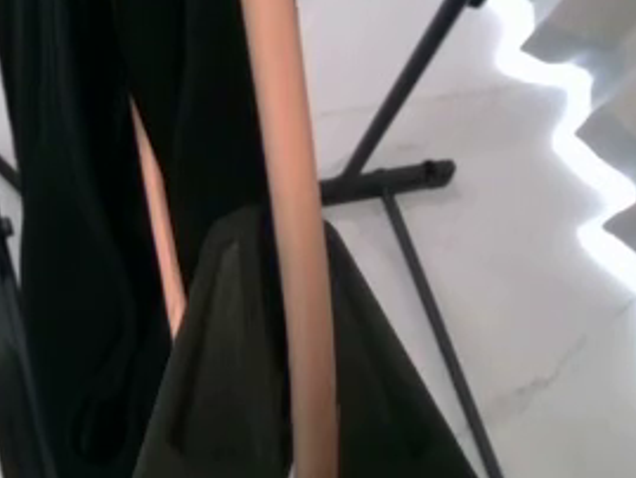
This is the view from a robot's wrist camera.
Question: Out of the spot at pixel (606, 8) and the spot at pixel (559, 448), which one is the farther away?
Answer: spot at pixel (606, 8)

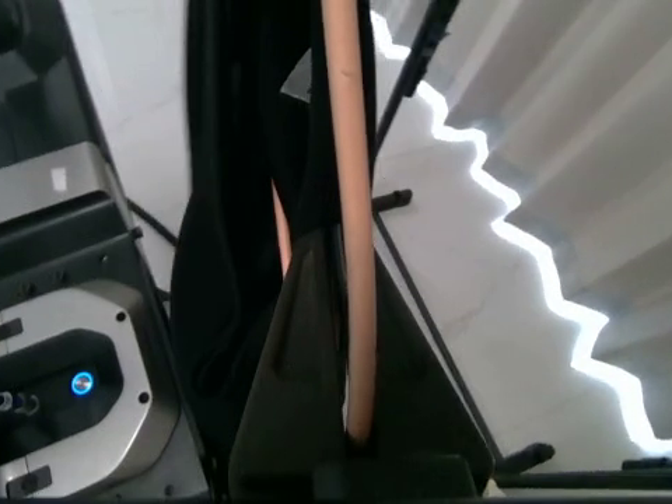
Question: Out of the spot at pixel (398, 126) and the spot at pixel (6, 139), which one is the farther away?
Answer: spot at pixel (398, 126)

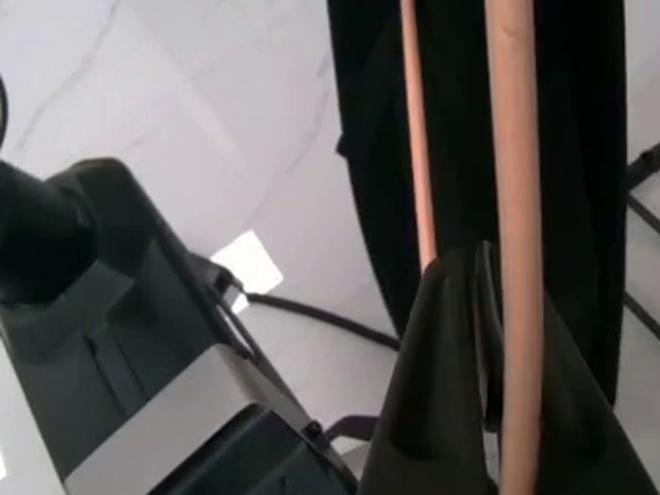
Question: Out of the spot at pixel (651, 99) and the spot at pixel (22, 230), which one is the farther away?
Answer: spot at pixel (651, 99)

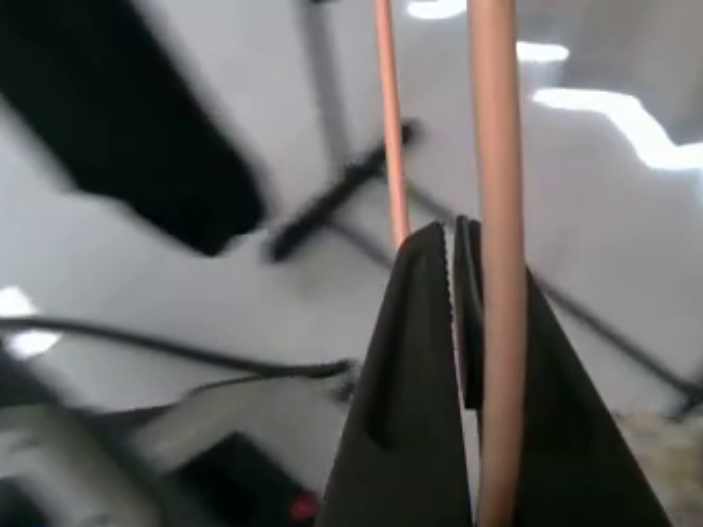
Question: Out of the spot at pixel (444, 191) and the spot at pixel (96, 521), which one is the farther away?
Answer: spot at pixel (444, 191)

